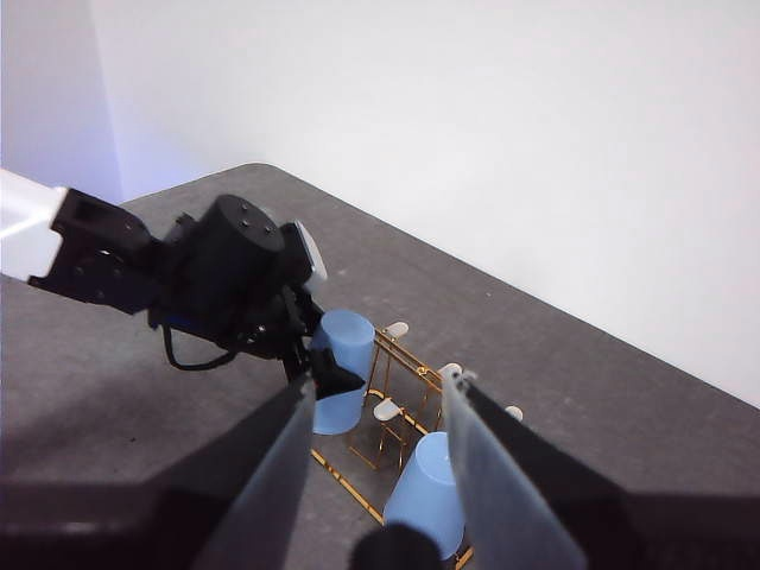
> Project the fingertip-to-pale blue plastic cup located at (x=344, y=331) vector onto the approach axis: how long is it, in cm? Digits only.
30.1
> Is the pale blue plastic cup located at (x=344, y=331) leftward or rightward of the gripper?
left
